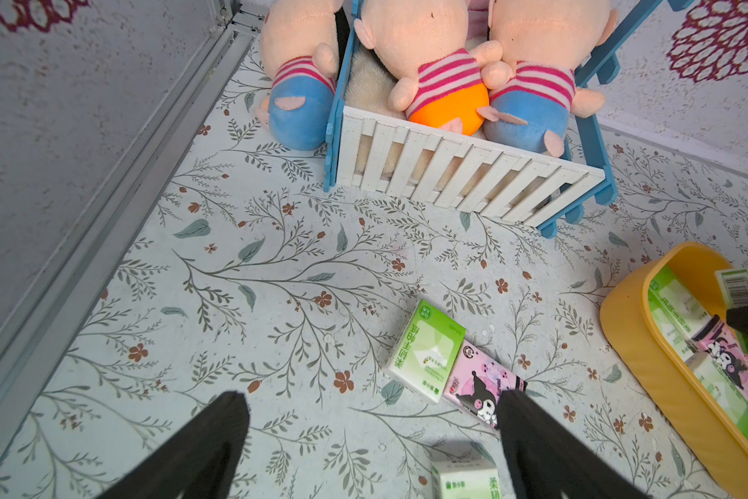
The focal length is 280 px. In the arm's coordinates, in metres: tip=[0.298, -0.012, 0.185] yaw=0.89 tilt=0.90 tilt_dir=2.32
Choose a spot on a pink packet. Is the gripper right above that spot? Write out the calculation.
Pink packet: pixel (480, 378)
Going straight down, the gripper lands at: (344, 390)
Offset right in the picture ≈ 0.123 m
Offset up in the picture ≈ 0.010 m
Picture right, in the arm's axes = (cos(yaw), sin(yaw)) = (cos(0.89), sin(0.89)) = (0.629, 0.777)
Picture up, in the arm's axes = (-sin(yaw), cos(yaw)) = (-0.777, 0.629)
Move = offset right × picture right + offset up × picture up = 0.123 × (0.629, 0.777) + 0.010 × (-0.777, 0.629) = (0.070, 0.102) m
New position = tip + move = (0.298, -0.012) + (0.070, 0.102) = (0.368, 0.090) m
Distance to move = √(0.070² + 0.102²) = 0.124 m
Lined up (within 0.02 m)? 0.124 ≥ 0.02, so no
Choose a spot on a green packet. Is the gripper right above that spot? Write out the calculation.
Green packet: pixel (419, 364)
Going straight down, the gripper lands at: (344, 390)
Offset right in the picture ≈ 0.065 m
Offset up in the picture ≈ 0.020 m
Picture right, in the arm's axes = (cos(yaw), sin(yaw)) = (cos(0.89), sin(0.89)) = (0.629, 0.777)
Picture up, in the arm's axes = (-sin(yaw), cos(yaw)) = (-0.777, 0.629)
Move = offset right × picture right + offset up × picture up = 0.065 × (0.629, 0.777) + 0.020 × (-0.777, 0.629) = (0.025, 0.063) m
New position = tip + move = (0.298, -0.012) + (0.025, 0.063) = (0.323, 0.051) m
Distance to move = √(0.025² + 0.063²) = 0.068 m
Lined up (within 0.02 m)? 0.068 ≥ 0.02, so no
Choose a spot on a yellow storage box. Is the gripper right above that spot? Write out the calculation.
Yellow storage box: pixel (704, 437)
Going straight down, the gripper lands at: (344, 390)
Offset right in the picture ≈ 0.342 m
Offset up in the picture ≈ -0.037 m
Picture right, in the arm's axes = (cos(yaw), sin(yaw)) = (cos(0.89), sin(0.89)) = (0.629, 0.777)
Picture up, in the arm's axes = (-sin(yaw), cos(yaw)) = (-0.777, 0.629)
Move = offset right × picture right + offset up × picture up = 0.342 × (0.629, 0.777) + (-0.037) × (-0.777, 0.629) = (0.244, 0.242) m
New position = tip + move = (0.298, -0.012) + (0.244, 0.242) = (0.542, 0.230) m
Distance to move = √(0.244² + 0.242²) = 0.344 m
Lined up (within 0.02 m)? 0.344 ≥ 0.02, so no
